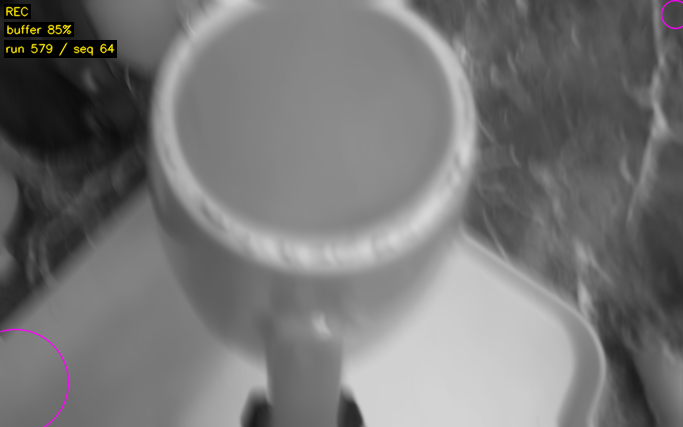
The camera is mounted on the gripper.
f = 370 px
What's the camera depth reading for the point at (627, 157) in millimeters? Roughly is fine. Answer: 302 millimeters
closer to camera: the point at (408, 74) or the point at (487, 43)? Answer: the point at (408, 74)
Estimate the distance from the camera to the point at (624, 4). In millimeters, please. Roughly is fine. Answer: 370 millimeters
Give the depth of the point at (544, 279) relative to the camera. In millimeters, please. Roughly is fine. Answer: 254 millimeters
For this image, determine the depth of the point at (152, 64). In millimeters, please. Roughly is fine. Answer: 245 millimeters
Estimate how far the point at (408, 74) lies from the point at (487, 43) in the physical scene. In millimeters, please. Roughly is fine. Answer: 303 millimeters
